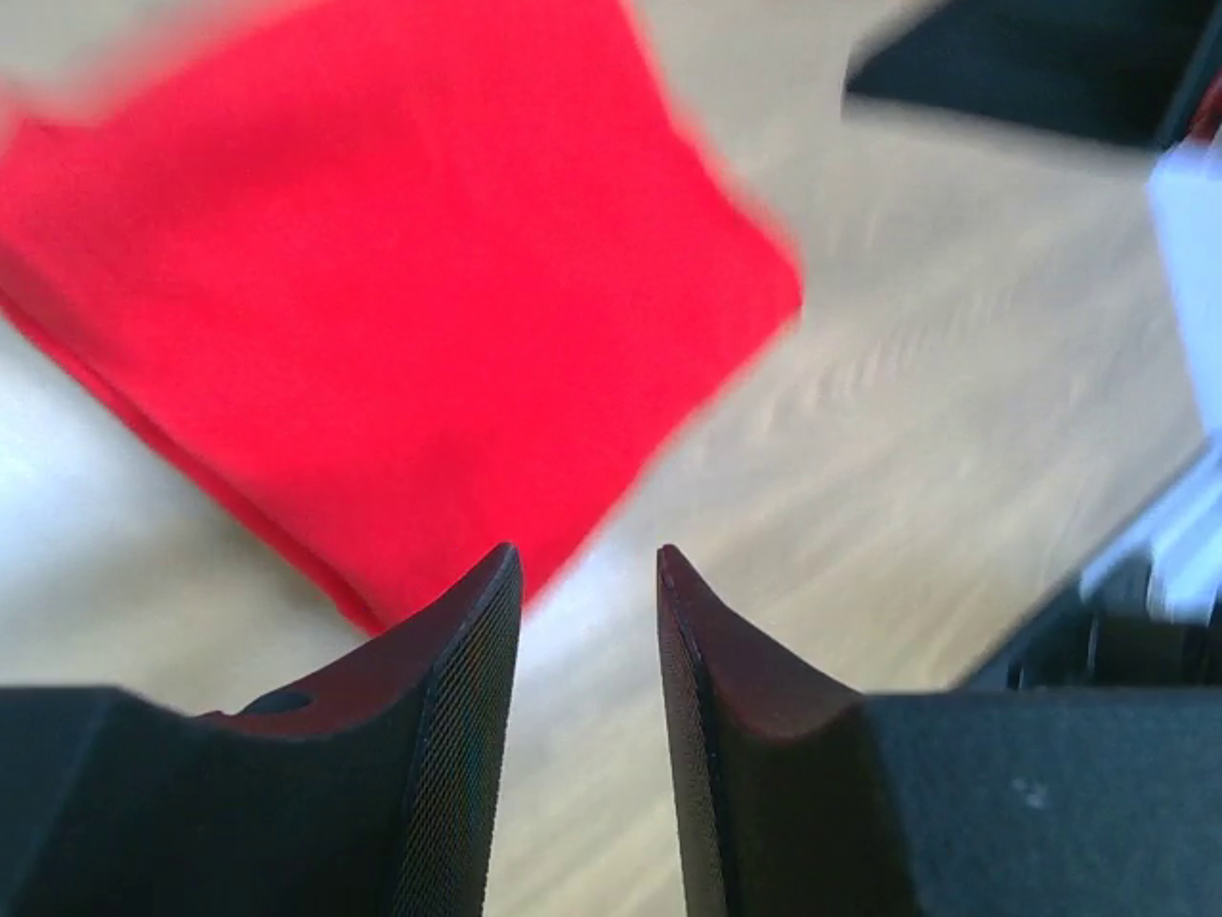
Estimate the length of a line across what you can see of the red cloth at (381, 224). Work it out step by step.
Real span ~ 20.3 cm
Edges: (203, 57), (640, 465)
Apparent span = sqrt((640 - 203)**2 + (465 - 57)**2) = 598 px
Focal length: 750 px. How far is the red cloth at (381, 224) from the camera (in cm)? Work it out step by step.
Distance = focal length * real span / apparent span = 750 * 20.3 / 598 = 25.5 cm
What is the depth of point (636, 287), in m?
0.309
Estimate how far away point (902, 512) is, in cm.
41.1
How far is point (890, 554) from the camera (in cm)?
40.3
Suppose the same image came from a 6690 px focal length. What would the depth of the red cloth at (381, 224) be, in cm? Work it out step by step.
Distance = focal length * real span / apparent span = 6690 * 20.3 / 598 = 227.1 cm
